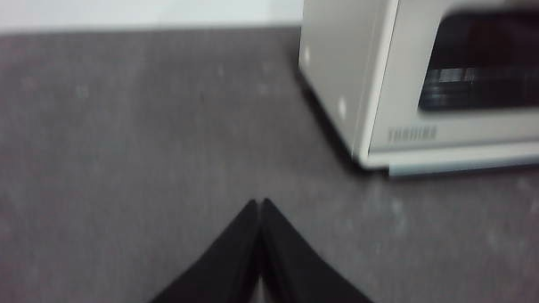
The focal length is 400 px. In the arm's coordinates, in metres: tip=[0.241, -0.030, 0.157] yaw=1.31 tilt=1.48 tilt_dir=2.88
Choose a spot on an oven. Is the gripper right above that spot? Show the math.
Oven: pixel (387, 58)
Spot straight below the gripper: below the picture
Gap right in the picture ≈ 0.088 m
Gap up in the picture ≈ 0.172 m
Picture right, in the arm's axes = (cos(yaw), sin(yaw)) = (cos(1.31), sin(1.31)) = (0.258, 0.966)
Picture up, in the arm's axes = (-sin(yaw), cos(yaw)) = (-0.966, 0.258)
Move = gap right × picture right + gap up × picture up = 0.088 × (0.258, 0.966) + 0.172 × (-0.966, 0.258) = (-0.143, 0.129) m
Goal = tip + move = (0.241, -0.030) + (-0.143, 0.129) = (0.098, 0.099) m
Length of the move = √((-0.143)² + 0.129²) = 0.193 m
Lined up (within 0.02 m)? 0.193 ≥ 0.02, so no
